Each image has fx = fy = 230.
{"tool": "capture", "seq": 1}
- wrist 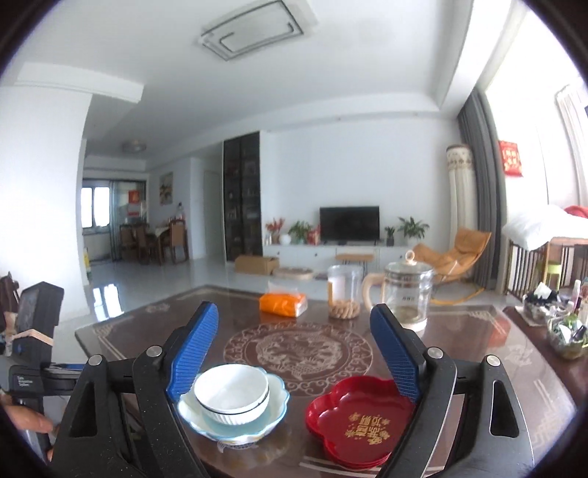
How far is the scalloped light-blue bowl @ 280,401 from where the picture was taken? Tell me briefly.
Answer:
Roughly 28 centimetres.
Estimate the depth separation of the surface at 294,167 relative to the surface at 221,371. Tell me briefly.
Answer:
316 centimetres behind.
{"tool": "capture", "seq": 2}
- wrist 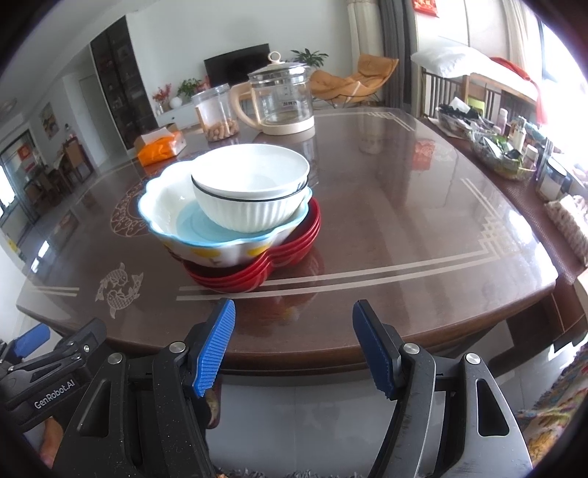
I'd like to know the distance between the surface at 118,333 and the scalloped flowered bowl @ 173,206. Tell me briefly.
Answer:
Roughly 18 centimetres in a straight line.
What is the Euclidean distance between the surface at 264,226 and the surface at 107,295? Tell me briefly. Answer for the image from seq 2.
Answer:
Approximately 28 centimetres.
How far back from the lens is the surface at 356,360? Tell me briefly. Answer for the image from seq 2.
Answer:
About 18 centimetres from the camera.
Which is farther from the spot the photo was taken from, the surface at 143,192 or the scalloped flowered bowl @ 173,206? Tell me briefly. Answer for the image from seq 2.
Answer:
The surface at 143,192 is farther.
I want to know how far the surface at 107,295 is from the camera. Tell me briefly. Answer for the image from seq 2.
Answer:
Around 26 centimetres.
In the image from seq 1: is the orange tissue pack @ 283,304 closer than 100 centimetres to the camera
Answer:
Yes
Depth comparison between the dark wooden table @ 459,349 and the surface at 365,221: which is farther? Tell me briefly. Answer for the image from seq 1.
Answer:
The surface at 365,221 is the more distant one.
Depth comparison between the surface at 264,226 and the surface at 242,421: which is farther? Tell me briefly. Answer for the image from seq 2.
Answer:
That's the surface at 242,421.
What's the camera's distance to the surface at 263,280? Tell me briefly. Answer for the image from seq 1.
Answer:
Looks like 310 centimetres.
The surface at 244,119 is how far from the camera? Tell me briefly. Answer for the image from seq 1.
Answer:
Somewhere near 354 centimetres.
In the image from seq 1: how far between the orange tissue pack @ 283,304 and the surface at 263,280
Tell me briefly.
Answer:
Looks like 242 centimetres.
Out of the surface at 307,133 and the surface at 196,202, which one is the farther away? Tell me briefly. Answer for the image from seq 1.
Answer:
The surface at 196,202, by depth.
